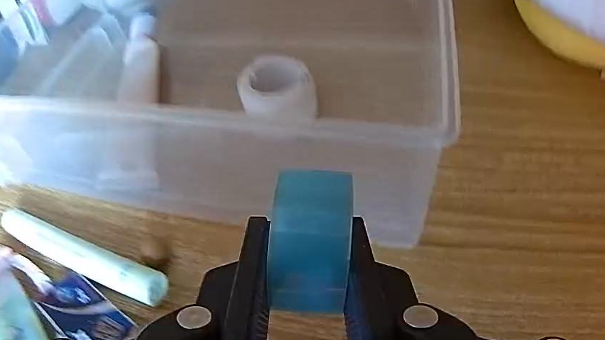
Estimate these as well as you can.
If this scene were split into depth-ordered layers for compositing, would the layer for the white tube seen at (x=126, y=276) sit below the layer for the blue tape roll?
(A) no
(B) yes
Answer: (B)
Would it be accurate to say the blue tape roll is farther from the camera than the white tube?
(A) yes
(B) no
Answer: (B)
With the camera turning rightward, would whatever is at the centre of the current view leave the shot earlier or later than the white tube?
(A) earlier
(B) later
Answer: (B)
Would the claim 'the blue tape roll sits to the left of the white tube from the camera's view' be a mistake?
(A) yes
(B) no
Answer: (A)
